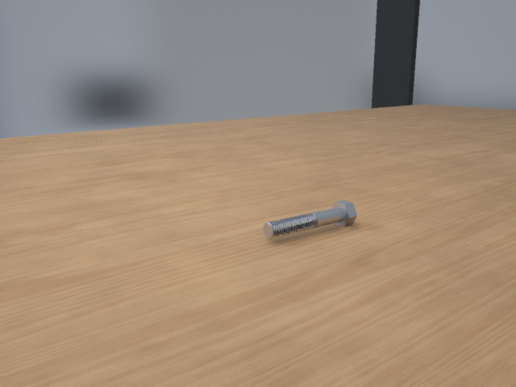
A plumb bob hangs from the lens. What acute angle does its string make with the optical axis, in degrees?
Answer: 76 deg
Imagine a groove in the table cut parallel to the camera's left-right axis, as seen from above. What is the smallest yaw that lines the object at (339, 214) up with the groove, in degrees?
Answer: 34 deg
